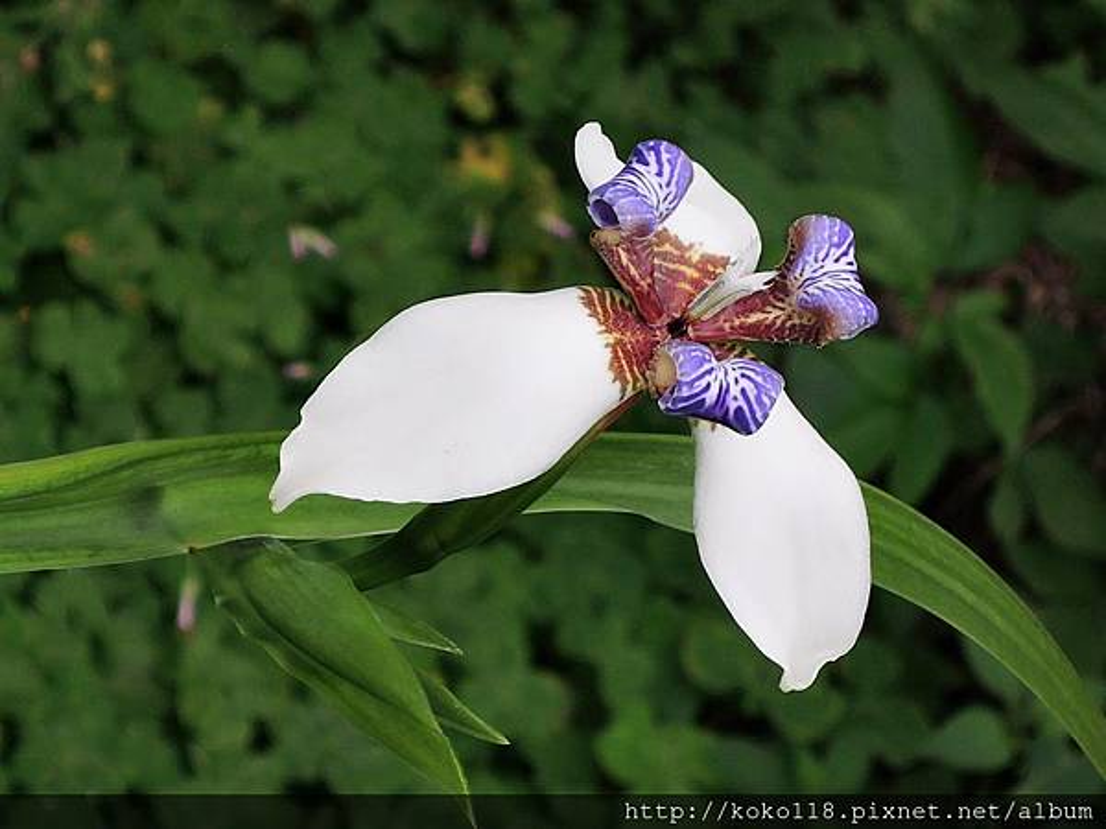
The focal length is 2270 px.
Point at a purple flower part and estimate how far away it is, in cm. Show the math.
Pixel: (719, 387)
Edges: (677, 376), (775, 402)
Size in the image = sqrt((775 - 677)^2 + (402 - 376)^2) = 101 px
Real size: about 1.2 cm
Depth = focal length * real size / size in the image = 2270 * 1.2 / 101 = 27.0 cm
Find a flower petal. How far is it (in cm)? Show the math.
Pixel: (456, 402)
Edges: (282, 465), (607, 343)
Size in the image = sqrt((607 - 282)^2 + (465 - 343)^2) = 347 px
Real size: about 4.0 cm
Depth = focal length * real size / size in the image = 2270 * 4.0 / 347 = 26.2 cm
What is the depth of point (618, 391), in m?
0.277
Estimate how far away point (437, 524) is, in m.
0.292
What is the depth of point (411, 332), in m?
0.263
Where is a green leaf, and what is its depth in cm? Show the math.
Pixel: (334, 649)
Edges: (227, 548), (467, 783)
Size in the image = sqrt((467 - 227)^2 + (783 - 548)^2) = 336 px
Real size: about 4.4 cm
Depth = focal length * real size / size in the image = 2270 * 4.4 / 336 = 29.7 cm
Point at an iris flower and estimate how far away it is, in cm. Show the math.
Pixel: (609, 356)
Edges: (360, 345), (847, 467)
Size in the image = sqrt((847 - 360)^2 + (467 - 345)^2) = 502 px
Real size: about 6.1 cm
Depth = focal length * real size / size in the image = 2270 * 6.1 / 502 = 27.6 cm
